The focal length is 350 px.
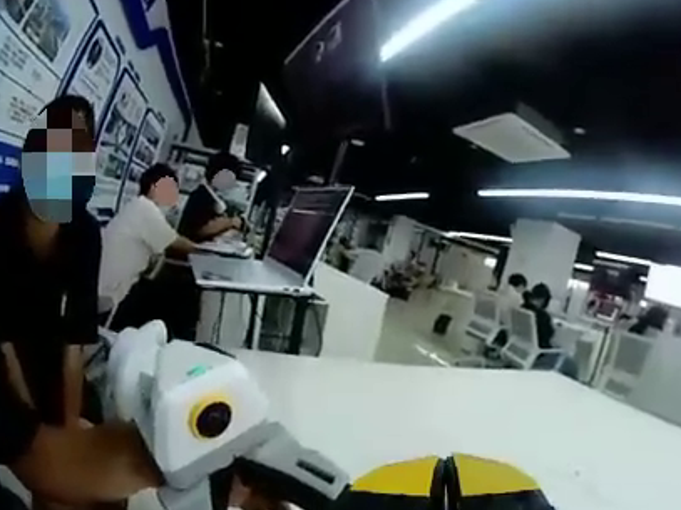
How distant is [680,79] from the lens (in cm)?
141.9

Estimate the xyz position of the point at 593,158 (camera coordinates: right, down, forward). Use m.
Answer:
(2.688, -1.192, 3.103)

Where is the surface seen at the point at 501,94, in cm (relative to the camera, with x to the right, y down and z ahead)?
(142.0, -160.2, 291.4)

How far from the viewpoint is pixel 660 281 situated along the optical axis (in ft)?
7.81

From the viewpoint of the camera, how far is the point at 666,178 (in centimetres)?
256.1

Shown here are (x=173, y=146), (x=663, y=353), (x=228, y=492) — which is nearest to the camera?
(x=228, y=492)

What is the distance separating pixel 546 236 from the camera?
4.28m

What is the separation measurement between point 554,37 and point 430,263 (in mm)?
3537

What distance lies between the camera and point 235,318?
74.42 inches

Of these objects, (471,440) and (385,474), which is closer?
(385,474)

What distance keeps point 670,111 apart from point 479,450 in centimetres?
311.5

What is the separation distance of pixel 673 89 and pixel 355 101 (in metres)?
2.64

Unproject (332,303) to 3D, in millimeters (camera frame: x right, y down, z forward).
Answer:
(-56, 307, 2266)

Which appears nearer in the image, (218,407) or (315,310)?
(218,407)

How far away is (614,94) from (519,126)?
993 millimetres

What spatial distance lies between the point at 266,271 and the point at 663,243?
17.710 ft

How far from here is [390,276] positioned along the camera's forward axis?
16.358 feet

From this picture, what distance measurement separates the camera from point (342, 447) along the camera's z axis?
0.43 m

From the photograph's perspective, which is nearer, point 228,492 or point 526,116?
point 228,492

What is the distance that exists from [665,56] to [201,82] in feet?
16.40

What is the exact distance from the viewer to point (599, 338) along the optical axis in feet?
9.13

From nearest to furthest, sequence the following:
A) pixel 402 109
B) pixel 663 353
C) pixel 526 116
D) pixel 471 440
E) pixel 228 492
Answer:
pixel 228 492
pixel 471 440
pixel 663 353
pixel 526 116
pixel 402 109

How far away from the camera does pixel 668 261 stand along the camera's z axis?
3.40 m
